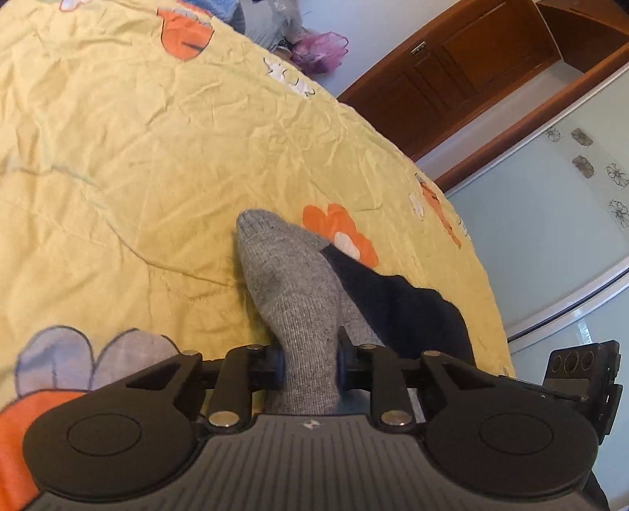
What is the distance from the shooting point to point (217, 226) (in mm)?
164

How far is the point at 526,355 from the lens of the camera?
747mm

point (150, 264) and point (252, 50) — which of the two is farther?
point (252, 50)

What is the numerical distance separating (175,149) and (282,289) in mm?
117

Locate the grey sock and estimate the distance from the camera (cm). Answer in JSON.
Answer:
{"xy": [282, 271], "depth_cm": 13.6}

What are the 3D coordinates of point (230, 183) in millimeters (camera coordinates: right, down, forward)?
(-54, -53, 189)

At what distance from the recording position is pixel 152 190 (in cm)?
13.9

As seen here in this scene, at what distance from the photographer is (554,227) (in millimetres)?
816

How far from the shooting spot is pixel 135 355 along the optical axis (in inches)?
3.78

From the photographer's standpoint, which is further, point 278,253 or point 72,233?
point 278,253

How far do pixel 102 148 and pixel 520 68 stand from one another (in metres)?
2.837

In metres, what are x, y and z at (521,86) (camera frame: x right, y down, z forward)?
(1.811, -1.503, 1.692)

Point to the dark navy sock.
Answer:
(396, 302)

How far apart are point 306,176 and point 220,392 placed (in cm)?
22.6

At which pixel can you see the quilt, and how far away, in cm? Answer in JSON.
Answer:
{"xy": [138, 157], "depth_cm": 14.1}

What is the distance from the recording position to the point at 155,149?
0.153m

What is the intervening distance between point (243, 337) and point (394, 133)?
2.487 m

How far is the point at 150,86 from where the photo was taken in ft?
0.570

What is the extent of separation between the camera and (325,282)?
0.142m

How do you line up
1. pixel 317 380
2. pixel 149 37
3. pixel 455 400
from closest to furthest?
pixel 455 400 < pixel 317 380 < pixel 149 37
